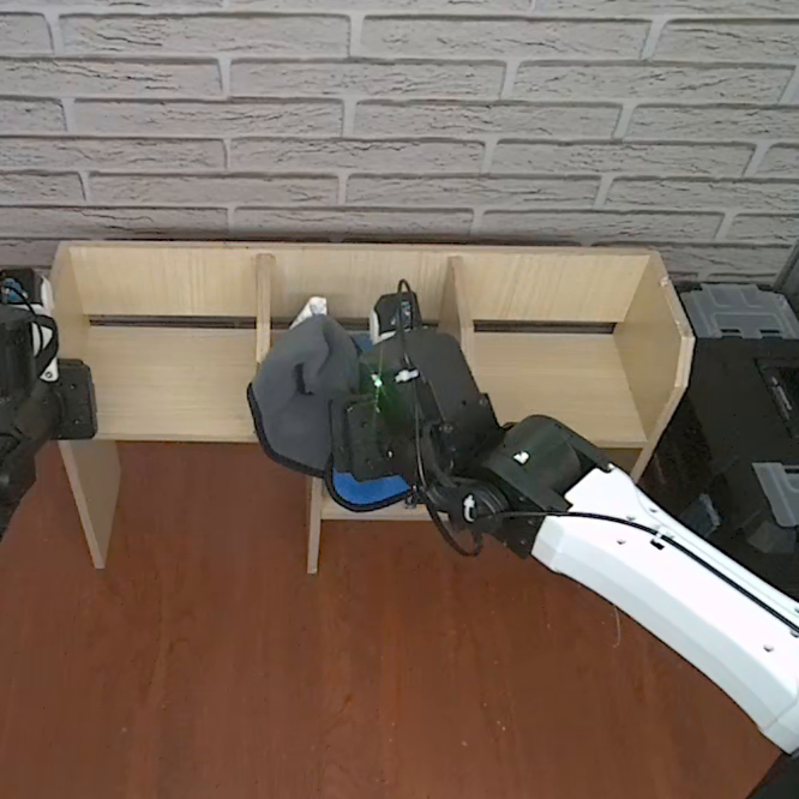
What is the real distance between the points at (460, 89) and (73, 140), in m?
0.440
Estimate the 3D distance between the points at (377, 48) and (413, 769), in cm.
75.1
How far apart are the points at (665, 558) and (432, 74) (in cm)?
64.5
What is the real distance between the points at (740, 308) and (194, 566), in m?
0.735
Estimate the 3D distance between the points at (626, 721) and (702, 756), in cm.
7.8
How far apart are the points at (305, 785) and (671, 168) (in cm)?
81.5
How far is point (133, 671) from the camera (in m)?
0.950
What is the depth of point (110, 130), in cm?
99.0
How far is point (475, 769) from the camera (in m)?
0.889
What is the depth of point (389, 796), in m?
0.865
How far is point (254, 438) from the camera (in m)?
0.798
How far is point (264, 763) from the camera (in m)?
0.886
